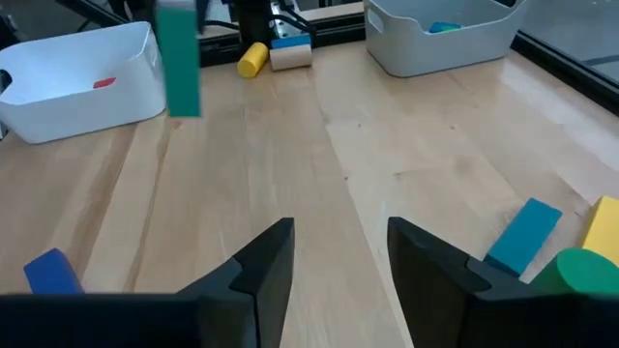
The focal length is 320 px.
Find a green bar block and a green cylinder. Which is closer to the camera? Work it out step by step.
Green bar block: at (177, 20), depth ≈ 20.5 cm
Green cylinder: at (578, 272), depth ≈ 16.1 cm
Compare the depths: 16.1 < 20.5
Closer: green cylinder
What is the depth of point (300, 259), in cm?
24.8
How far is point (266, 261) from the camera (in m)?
0.072
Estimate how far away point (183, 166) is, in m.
0.341
